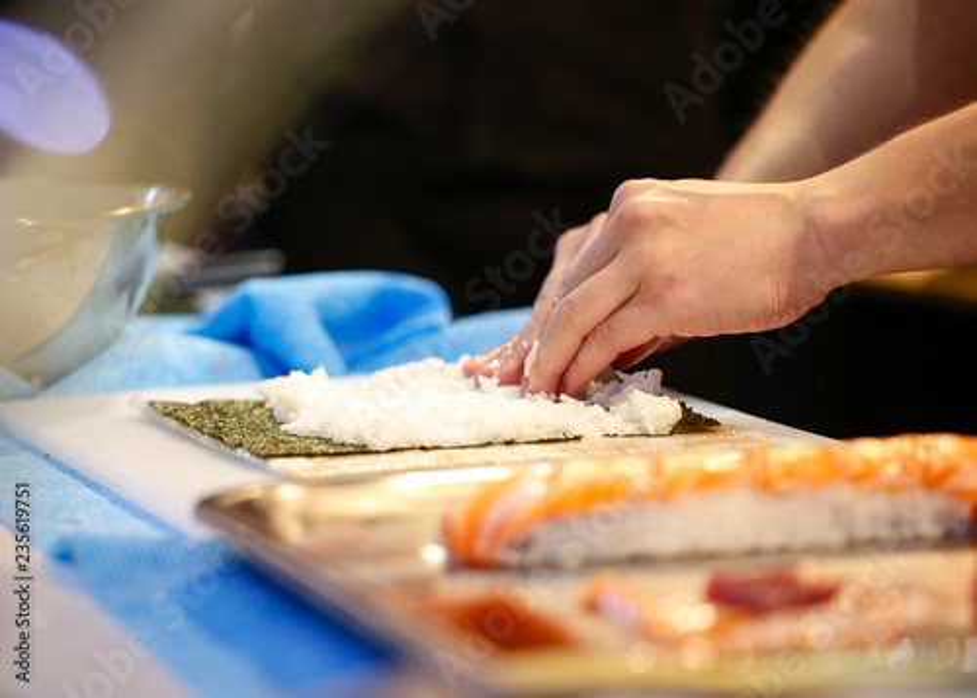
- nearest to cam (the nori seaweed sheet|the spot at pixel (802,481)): spot at pixel (802,481)
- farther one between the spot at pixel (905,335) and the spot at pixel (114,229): spot at pixel (905,335)
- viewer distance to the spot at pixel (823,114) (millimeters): 973
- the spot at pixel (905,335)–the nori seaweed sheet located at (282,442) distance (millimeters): 486
